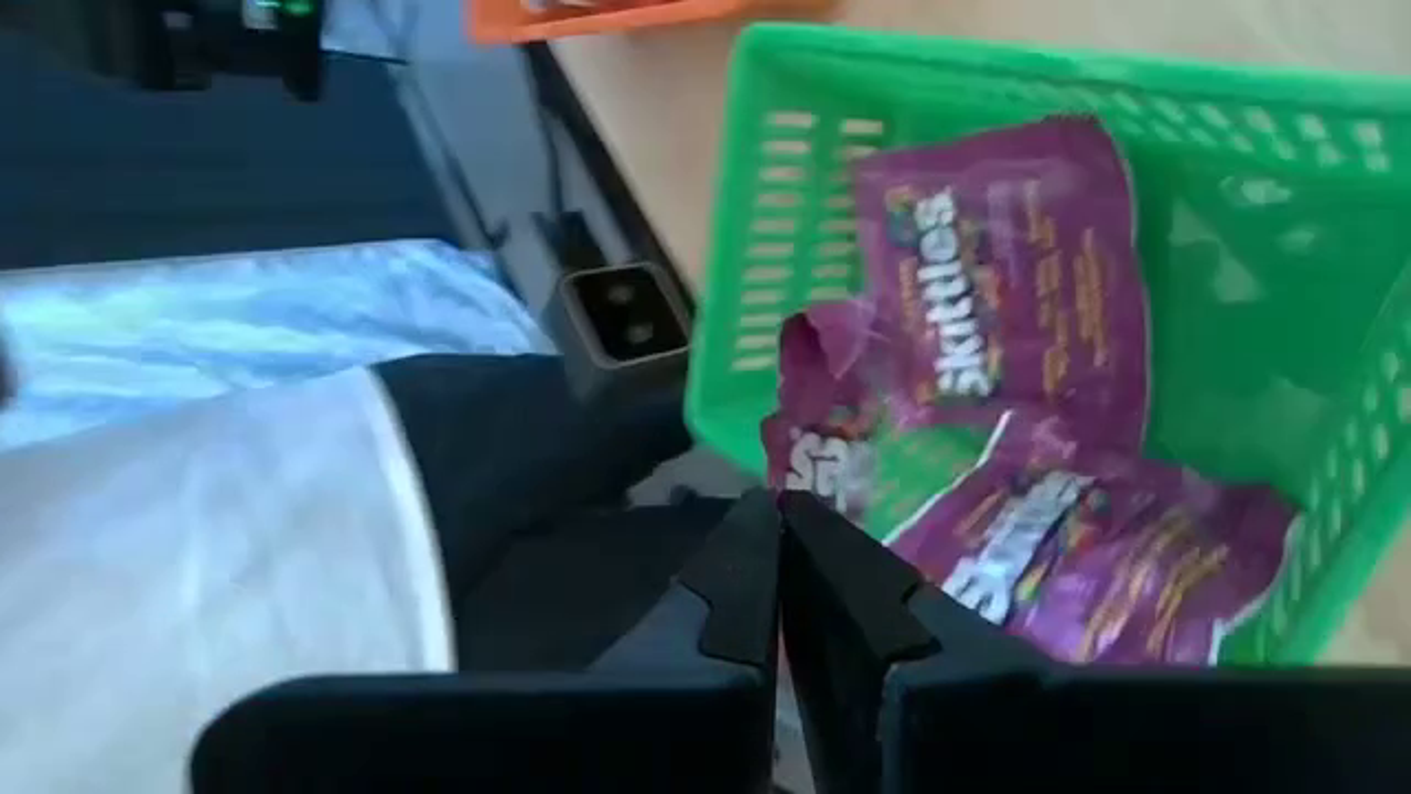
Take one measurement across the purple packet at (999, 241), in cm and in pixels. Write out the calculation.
Real size: about 6.4 cm
Edges: (985, 133), (1021, 404)
Size in the image = sqrt((1021 - 985)^2 + (404 - 133)^2) = 273 px
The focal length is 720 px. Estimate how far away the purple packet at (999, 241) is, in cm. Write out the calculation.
Distance from the camera = focal length * real size / size in the image = 720 * 6.4 / 273 = 16.9 cm
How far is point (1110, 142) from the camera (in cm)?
14.7
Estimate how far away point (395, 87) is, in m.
2.448
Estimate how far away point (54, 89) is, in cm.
185.8
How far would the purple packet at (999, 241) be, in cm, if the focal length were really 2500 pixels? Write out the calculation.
Distance from the camera = focal length * real size / size in the image = 2500 * 6.4 / 273 = 58.6 cm
